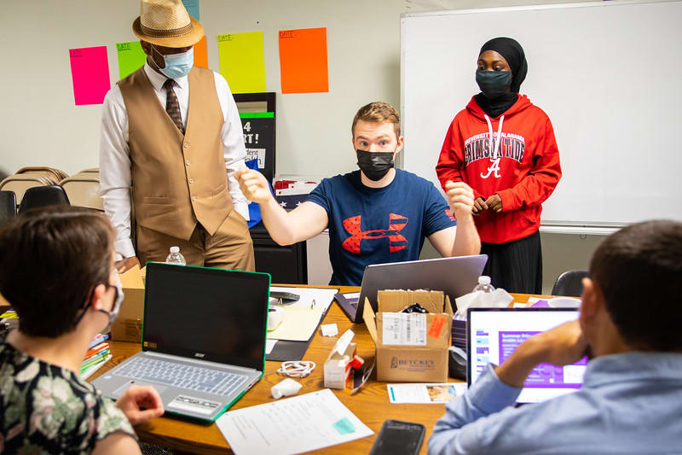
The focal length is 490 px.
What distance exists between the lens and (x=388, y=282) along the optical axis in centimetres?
138

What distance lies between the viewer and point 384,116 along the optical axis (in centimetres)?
186

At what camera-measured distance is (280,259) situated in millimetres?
2992

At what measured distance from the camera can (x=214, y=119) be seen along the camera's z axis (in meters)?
2.09

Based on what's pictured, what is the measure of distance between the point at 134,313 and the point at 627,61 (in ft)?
8.44

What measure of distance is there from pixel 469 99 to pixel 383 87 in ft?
1.81

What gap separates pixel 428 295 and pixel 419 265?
0.33 ft

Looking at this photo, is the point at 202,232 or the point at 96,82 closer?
the point at 202,232

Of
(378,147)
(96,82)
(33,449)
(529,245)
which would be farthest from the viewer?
(96,82)

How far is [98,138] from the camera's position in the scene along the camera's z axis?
3566 millimetres

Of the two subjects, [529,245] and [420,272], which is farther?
[529,245]

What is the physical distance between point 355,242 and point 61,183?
2.11 metres

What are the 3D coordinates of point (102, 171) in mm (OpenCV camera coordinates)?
(-968, -229, 2000)

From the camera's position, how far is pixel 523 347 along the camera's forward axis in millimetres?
843

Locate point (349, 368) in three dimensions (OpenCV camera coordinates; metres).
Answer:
(0.02, 0.34, 1.20)

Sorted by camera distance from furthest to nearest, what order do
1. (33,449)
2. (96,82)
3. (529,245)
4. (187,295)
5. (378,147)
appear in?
1. (96,82)
2. (529,245)
3. (378,147)
4. (187,295)
5. (33,449)

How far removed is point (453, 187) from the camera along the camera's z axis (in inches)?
60.3

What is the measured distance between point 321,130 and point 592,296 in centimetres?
263

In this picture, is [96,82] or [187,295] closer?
[187,295]

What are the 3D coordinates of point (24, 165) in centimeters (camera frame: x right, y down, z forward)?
(-240, -47, 373)

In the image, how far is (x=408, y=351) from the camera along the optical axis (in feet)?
3.78

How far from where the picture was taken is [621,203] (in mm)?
2639

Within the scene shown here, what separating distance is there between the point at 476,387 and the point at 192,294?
0.74 meters
